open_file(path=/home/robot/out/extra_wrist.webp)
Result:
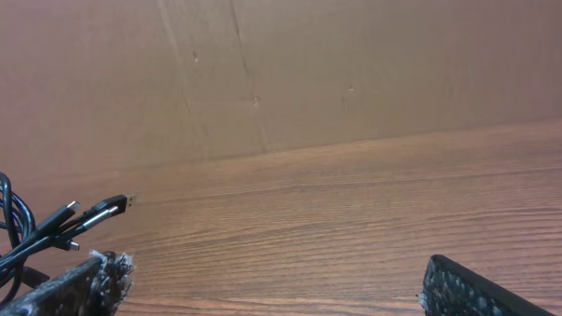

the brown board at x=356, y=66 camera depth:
22in
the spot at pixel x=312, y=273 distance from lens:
13in
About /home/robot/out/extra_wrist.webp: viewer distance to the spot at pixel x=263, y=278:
13in
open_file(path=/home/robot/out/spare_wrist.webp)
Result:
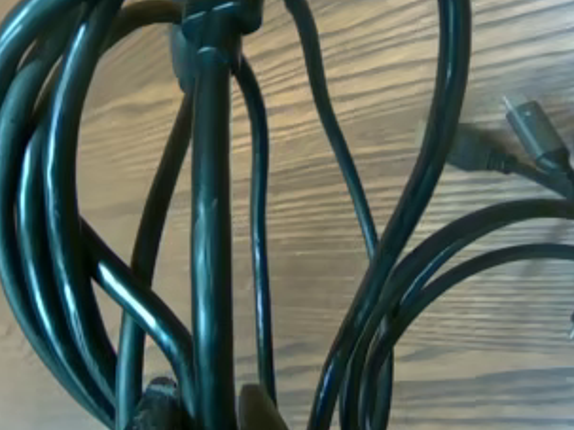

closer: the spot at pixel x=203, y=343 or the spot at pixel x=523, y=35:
The spot at pixel x=203, y=343
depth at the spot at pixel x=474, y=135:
10in
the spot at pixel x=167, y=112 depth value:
15in
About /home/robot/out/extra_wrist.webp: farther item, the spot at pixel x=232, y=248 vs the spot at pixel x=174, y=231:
The spot at pixel x=174, y=231
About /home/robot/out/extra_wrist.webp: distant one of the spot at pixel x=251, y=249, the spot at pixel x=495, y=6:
The spot at pixel x=495, y=6
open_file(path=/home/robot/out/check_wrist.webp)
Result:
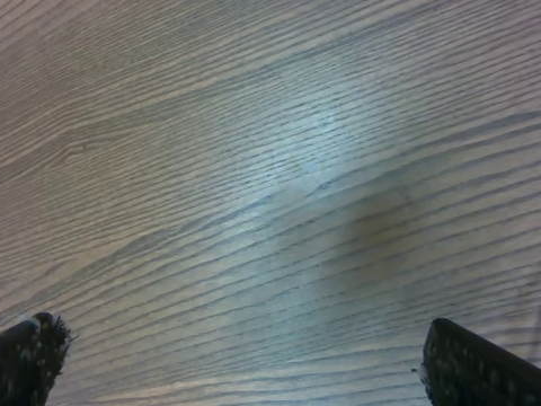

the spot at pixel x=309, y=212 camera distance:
10in
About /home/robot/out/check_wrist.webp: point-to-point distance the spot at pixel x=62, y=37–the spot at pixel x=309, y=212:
10in
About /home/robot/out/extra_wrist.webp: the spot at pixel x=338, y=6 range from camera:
21in
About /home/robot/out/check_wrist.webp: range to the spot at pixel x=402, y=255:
10in
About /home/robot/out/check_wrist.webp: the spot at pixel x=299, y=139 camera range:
10in
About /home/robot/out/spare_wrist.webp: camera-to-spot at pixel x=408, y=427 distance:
11in
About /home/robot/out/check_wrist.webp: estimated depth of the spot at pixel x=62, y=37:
11in
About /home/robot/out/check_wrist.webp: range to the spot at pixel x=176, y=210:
11in
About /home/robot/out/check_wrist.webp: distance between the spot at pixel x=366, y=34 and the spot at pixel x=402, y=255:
6in
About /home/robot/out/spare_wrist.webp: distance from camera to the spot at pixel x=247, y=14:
3in
